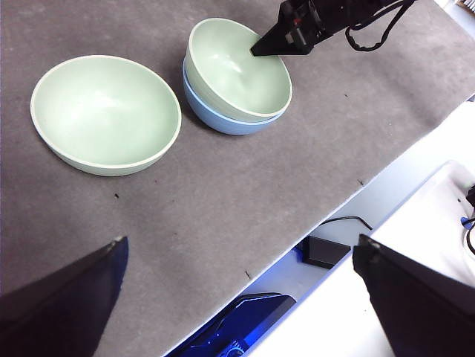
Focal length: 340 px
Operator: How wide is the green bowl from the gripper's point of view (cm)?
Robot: About 13.8 centimeters
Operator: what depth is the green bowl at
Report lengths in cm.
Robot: About 38.2 centimeters
